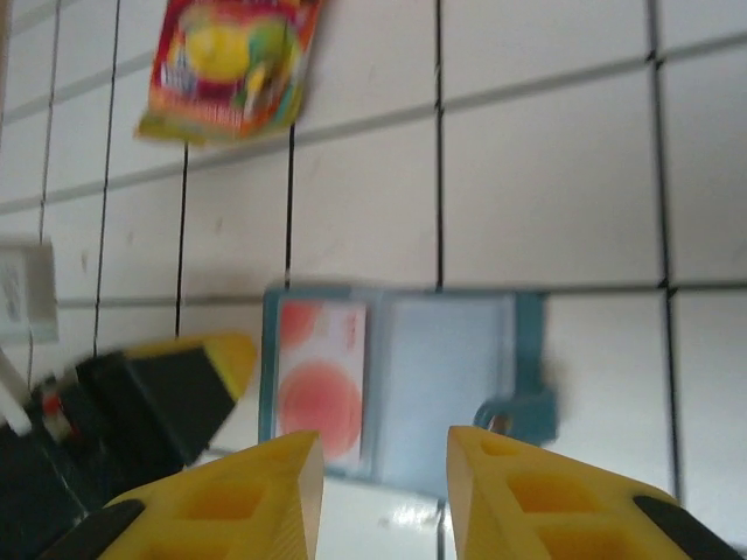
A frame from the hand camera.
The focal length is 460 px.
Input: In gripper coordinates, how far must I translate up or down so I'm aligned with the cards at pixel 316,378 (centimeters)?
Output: down by 9.5
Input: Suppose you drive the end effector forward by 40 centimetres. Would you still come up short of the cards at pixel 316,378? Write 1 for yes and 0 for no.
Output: 0
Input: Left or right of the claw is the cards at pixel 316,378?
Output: left
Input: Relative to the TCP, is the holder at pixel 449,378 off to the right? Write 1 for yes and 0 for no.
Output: 1
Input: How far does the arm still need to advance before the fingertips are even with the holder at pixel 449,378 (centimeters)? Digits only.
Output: 11.5
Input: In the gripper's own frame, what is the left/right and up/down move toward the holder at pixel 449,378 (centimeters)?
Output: right by 3.5, then down by 7.0
